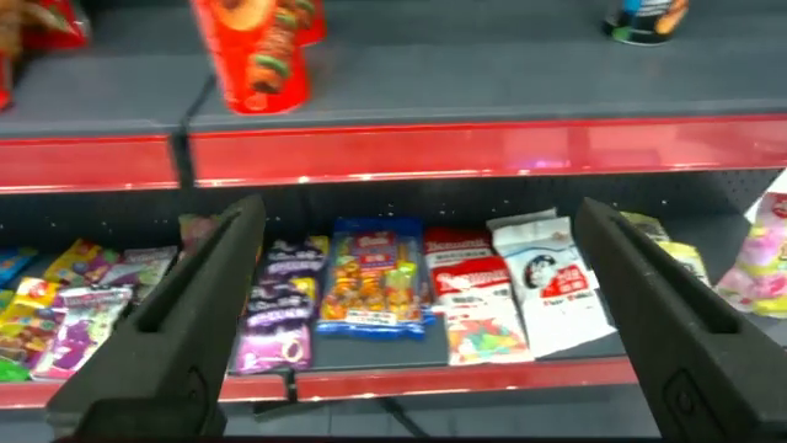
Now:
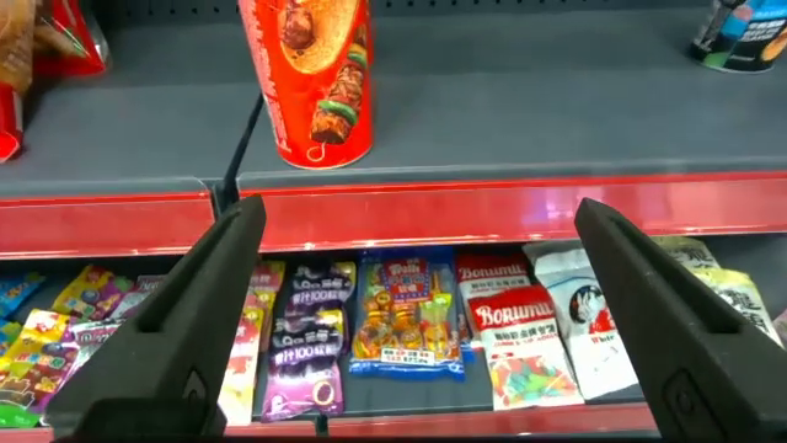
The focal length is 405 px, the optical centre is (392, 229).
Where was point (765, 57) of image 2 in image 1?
[660, 30]
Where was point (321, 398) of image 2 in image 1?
[290, 355]
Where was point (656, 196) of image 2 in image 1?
[543, 138]
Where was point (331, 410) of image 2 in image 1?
[299, 365]
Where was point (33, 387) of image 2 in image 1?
[25, 345]
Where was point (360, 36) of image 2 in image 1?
[288, 2]
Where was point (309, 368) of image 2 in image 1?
[280, 329]
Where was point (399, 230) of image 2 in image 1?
[325, 167]
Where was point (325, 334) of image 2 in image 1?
[297, 299]
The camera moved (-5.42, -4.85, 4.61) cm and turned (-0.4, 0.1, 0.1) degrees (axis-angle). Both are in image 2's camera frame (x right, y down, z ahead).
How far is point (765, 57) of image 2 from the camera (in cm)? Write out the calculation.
In image 1: (660, 30)
Lens distortion: small
With the camera's turn undone = (660, 30) rotated by (0.4, -0.1, -0.1) degrees = (660, 26)
Parallax in x = 660 − 765 = -105 px
Pixels from centre = 660 − 392 = 268 px
Depth = (focal length × move right − pixels from centre × move ahead) / parallax = (405 × (-5.42) − 268 × 4.61) / (-105) = (-2195.1 − 1235.48) / (-105) = -3430.58 / (-105) = 32.7 cm
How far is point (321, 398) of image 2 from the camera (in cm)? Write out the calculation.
In image 1: (290, 355)
Lens distortion: small
With the camera's turn undone = (290, 355) rotated by (0.4, -0.1, -0.1) degrees = (290, 352)
Parallax in y = 352 − 398 = -46 px
Pixels from centre = 352 − 229 = 123 px
Depth = (focal length × move down − pixels from centre × move ahead) / parallax = (405 × (-4.85) − 123 × 4.61) / (-46) = (-1964.25 − 567.03) / (-46) = -2531.28 / (-46) = 55.0 cm
